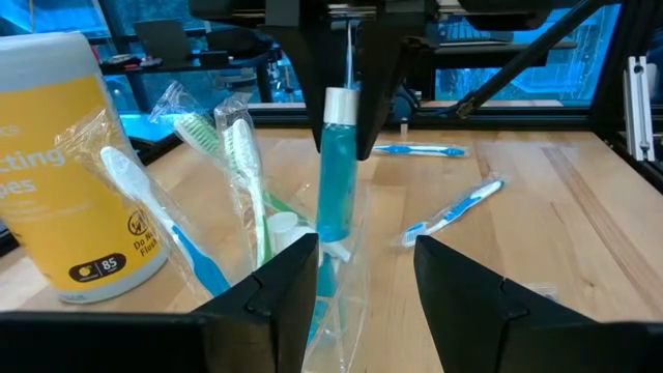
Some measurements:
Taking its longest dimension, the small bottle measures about 8.9 centimeters.
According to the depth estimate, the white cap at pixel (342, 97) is 18.4 centimeters from the camera.
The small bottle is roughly 2.1 centimeters across.
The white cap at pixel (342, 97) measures 1.7 centimeters across.
